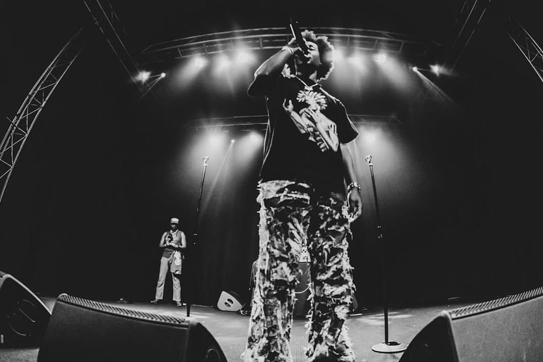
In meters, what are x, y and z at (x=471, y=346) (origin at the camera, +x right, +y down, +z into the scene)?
(0.50, 0.41, 0.58)

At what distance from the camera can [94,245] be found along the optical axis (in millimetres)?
3828

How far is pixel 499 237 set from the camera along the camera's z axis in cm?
389

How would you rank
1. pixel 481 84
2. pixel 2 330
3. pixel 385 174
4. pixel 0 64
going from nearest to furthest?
pixel 2 330
pixel 0 64
pixel 481 84
pixel 385 174

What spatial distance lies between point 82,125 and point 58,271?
1926mm

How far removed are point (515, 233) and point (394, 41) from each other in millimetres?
3523

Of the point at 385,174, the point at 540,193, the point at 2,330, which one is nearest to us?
the point at 2,330

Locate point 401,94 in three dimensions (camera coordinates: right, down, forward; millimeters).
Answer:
(2734, -1794, 5251)

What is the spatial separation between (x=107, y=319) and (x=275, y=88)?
43.8 inches

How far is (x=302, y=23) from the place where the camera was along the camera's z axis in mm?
3386

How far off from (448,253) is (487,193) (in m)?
1.46

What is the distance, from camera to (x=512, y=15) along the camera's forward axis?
10.00ft

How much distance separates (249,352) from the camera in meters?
1.00

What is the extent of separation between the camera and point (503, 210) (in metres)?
3.74

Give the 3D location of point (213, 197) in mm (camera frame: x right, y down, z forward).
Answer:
(-1370, 430, 6253)

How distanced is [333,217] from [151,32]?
3.22 metres

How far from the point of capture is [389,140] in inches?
237

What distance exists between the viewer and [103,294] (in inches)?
164

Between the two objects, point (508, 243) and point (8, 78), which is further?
point (508, 243)

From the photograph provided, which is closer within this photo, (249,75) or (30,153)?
(30,153)

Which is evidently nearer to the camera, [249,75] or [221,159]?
[249,75]

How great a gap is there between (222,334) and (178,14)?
3.45 meters

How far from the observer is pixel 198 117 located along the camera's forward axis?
228 inches
